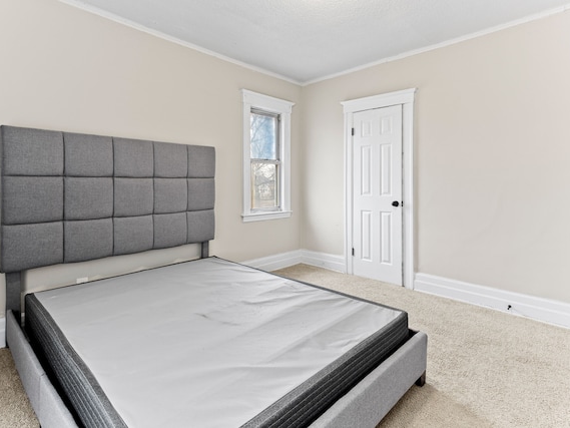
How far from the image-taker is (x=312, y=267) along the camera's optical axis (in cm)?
447

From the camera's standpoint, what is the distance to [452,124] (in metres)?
3.29

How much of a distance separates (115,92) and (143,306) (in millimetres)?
1867

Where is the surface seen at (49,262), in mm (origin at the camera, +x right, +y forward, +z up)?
(-1695, 2296, -346)

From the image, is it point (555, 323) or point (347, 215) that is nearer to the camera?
point (555, 323)

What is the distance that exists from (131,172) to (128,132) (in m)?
0.39

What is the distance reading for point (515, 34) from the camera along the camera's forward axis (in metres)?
2.90

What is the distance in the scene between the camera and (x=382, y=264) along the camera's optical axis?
385 centimetres

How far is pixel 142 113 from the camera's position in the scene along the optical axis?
291 cm

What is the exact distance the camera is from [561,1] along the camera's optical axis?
103 inches

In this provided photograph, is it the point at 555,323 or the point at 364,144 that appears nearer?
the point at 555,323

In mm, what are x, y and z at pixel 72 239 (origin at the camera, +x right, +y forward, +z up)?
(-1590, 2391, -187)

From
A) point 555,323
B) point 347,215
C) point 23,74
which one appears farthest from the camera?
point 347,215

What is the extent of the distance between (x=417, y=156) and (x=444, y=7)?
4.55 feet

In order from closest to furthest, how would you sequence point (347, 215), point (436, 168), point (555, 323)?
point (555, 323), point (436, 168), point (347, 215)

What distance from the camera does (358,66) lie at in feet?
12.8

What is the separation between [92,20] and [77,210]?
1.54 metres

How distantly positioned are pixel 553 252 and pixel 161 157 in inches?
137

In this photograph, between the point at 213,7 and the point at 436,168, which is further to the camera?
the point at 436,168

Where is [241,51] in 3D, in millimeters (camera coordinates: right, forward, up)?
(-460, 3434, 1717)

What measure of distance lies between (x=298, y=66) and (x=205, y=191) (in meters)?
1.91

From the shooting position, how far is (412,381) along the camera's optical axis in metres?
1.72

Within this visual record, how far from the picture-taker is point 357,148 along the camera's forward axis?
3.99 m
